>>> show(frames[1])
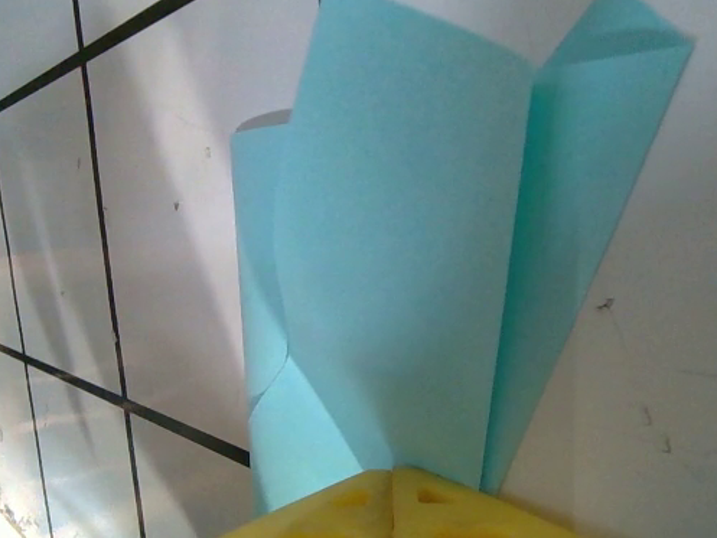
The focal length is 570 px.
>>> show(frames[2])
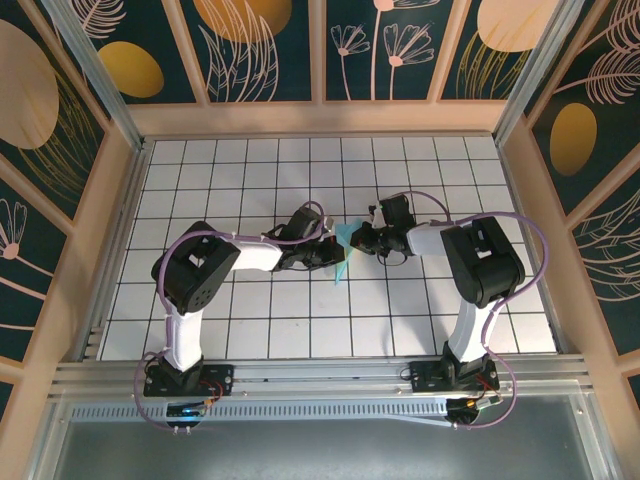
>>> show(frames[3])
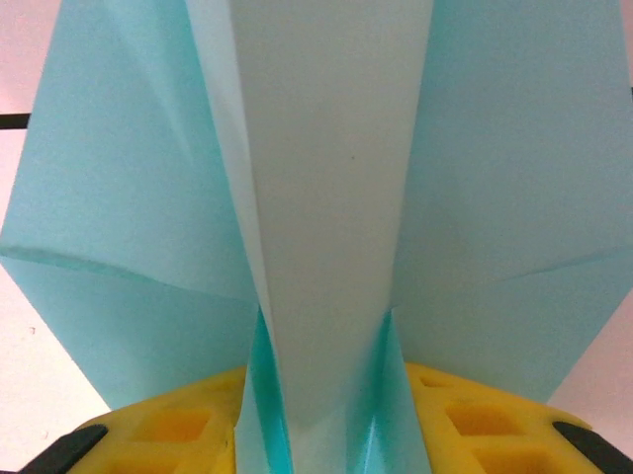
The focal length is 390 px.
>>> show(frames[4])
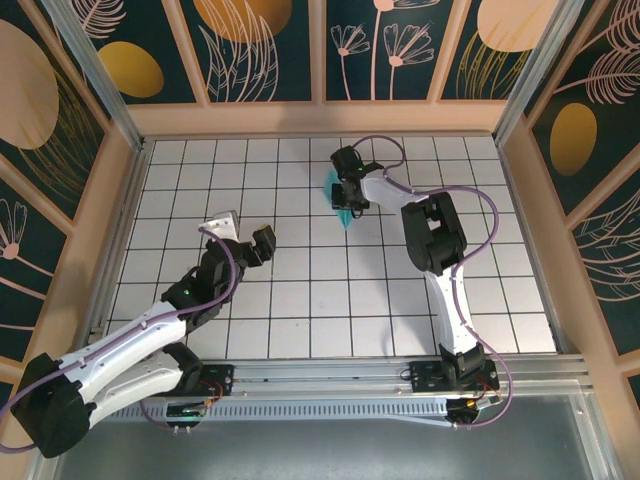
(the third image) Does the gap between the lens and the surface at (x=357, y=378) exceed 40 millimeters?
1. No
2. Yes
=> 2.
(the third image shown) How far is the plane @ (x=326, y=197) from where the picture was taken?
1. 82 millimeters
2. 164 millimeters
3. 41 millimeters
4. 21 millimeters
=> 1.
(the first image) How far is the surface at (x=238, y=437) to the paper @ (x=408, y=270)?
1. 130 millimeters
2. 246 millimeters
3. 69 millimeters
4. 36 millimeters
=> 3.
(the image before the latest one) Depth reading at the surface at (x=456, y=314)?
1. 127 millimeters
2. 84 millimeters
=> 2.
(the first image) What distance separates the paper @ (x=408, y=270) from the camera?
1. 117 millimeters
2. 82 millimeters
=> 2.
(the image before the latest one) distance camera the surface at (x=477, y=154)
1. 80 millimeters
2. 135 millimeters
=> 1.
